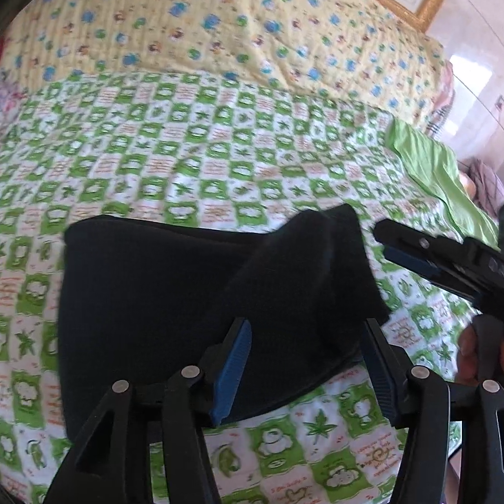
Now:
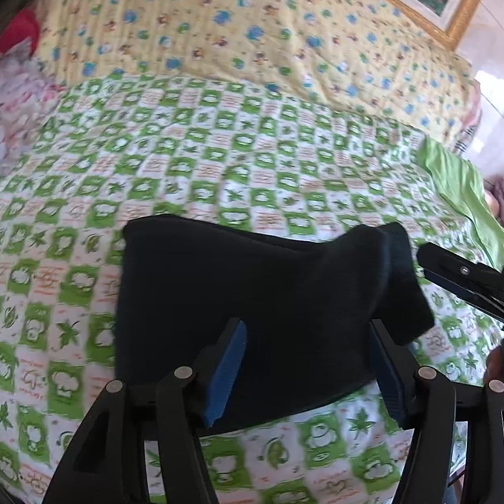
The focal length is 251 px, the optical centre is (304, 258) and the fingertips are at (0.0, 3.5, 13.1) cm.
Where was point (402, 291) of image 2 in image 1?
[350, 278]
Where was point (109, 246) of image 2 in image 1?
[61, 251]
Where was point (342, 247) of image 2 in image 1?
[283, 236]
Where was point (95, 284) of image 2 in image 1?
[47, 291]
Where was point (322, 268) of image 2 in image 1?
[259, 261]
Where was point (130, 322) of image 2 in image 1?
[72, 327]
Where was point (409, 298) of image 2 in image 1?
[359, 285]
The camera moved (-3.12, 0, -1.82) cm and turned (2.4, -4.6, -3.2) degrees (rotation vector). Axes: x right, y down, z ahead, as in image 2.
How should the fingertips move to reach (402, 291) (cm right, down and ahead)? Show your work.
Same point in image 1: (350, 278)
Lens distortion: too large to triangulate
Estimated depth ≈ 17.7 cm
Right of the camera ≈ 7.3 cm
Down from the camera ≈ 2.5 cm
Offset = (right, down, depth) - fingertips = (7.3, 2.5, 17.7) - (0.0, 3.5, 13.1) = (7.3, -1.0, 4.6) cm
Between the fingers? no
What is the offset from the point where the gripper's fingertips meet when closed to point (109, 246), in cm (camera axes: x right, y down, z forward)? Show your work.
Same point in image 1: (61, 251)
Lens distortion: too large to triangulate
Estimated depth ≈ 19.5 cm
Right of the camera ≈ -19.5 cm
Down from the camera ≈ -1.2 cm
Offset = (right, down, depth) - fingertips = (-19.5, -1.2, 19.5) - (0.0, 3.5, 13.1) = (-19.5, -4.7, 6.4) cm
Between the fingers? no
